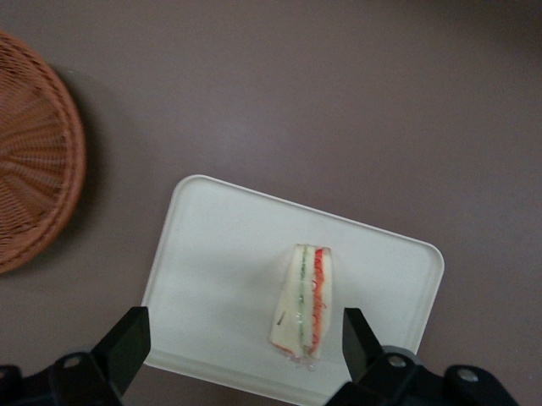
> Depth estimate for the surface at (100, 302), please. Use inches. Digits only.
17.3
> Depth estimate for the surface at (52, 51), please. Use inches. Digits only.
16.6
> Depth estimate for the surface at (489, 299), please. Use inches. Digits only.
18.2
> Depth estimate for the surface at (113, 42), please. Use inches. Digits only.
16.7
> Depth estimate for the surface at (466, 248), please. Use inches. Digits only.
18.1
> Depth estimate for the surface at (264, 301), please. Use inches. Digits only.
17.7
